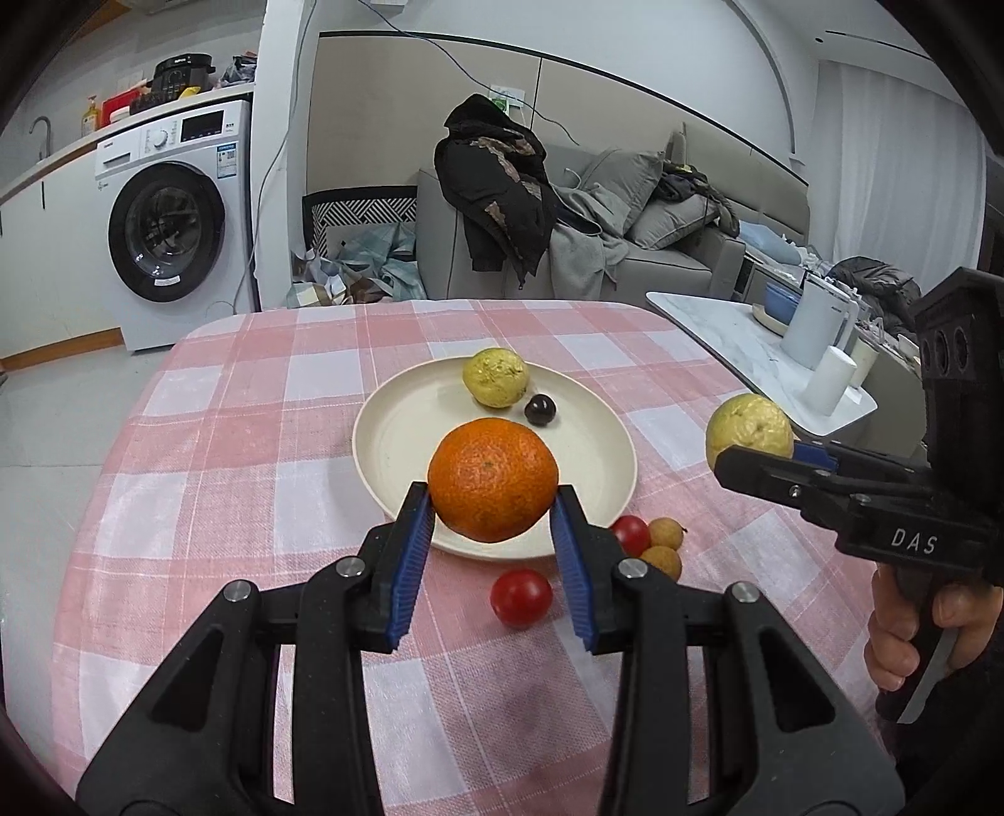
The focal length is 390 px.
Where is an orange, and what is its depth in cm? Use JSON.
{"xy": [493, 474], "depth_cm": 11.1}
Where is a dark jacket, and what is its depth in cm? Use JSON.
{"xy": [489, 162], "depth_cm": 119.1}
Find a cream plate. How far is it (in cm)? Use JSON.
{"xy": [402, 423], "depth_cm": 36.5}
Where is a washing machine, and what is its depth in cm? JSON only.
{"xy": [169, 282], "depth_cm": 113.3}
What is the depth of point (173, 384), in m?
0.364
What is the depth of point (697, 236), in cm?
187.3
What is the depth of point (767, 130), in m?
2.163
